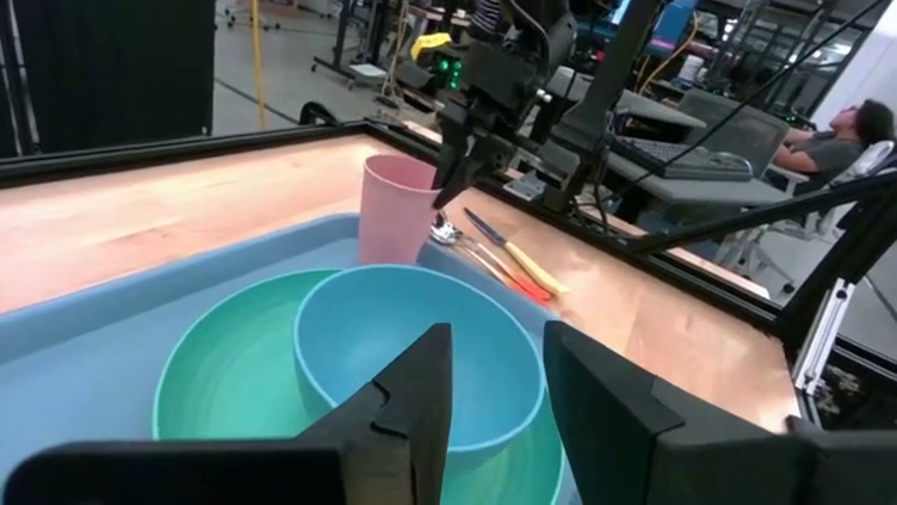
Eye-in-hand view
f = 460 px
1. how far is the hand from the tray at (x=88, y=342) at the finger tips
312 mm
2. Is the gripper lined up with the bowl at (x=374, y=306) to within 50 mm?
No
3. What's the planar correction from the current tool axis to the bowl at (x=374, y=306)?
65 mm left, 86 mm down
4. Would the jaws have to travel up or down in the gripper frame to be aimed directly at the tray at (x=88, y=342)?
Down
